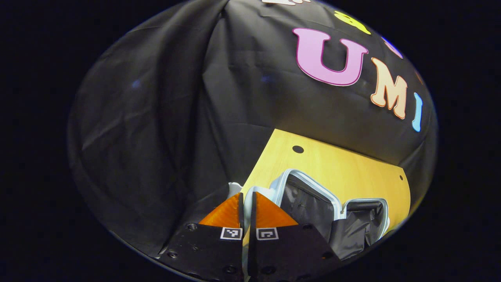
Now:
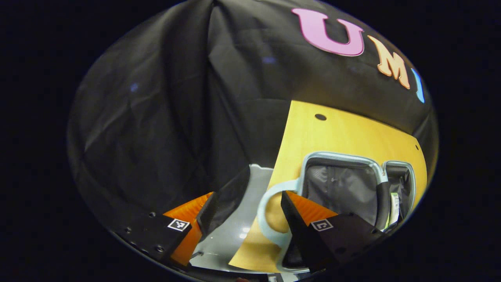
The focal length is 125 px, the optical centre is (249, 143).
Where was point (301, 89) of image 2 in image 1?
[285, 119]
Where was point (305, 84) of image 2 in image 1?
[289, 113]
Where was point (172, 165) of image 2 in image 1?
[154, 174]
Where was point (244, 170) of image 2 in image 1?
[224, 187]
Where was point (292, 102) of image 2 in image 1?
[275, 130]
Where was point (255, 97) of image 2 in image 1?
[240, 121]
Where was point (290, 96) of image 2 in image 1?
[273, 124]
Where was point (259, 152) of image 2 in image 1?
[239, 172]
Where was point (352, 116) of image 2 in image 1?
[334, 147]
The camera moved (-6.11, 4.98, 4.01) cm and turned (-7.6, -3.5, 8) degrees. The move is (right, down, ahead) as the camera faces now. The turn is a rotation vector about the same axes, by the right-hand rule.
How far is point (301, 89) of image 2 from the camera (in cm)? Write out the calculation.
Same point in image 1: (285, 119)
Lens distortion: too large to triangulate
Estimated depth ≈ 49.5 cm
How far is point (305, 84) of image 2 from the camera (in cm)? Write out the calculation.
Same point in image 1: (289, 113)
Lens distortion: too large to triangulate
Estimated depth ≈ 46.6 cm
